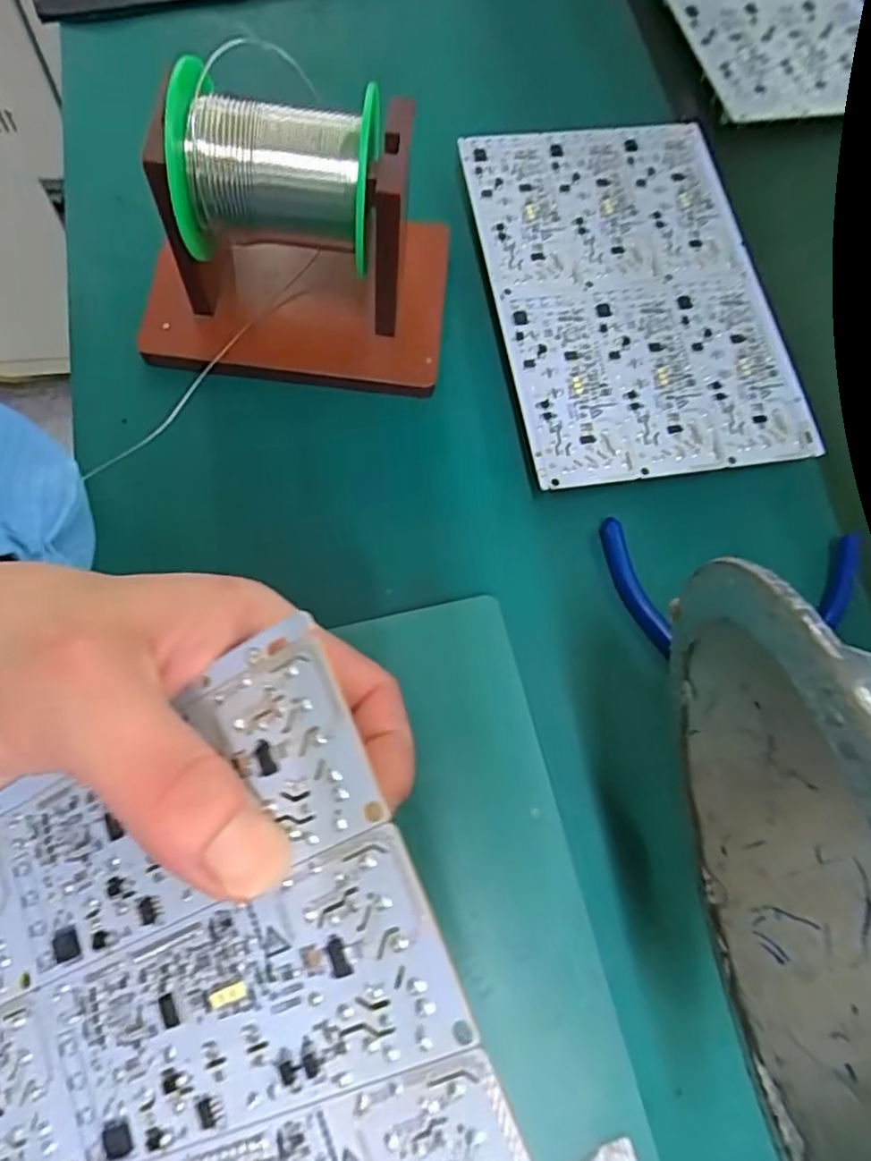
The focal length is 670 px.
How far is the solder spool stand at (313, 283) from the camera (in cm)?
28.1
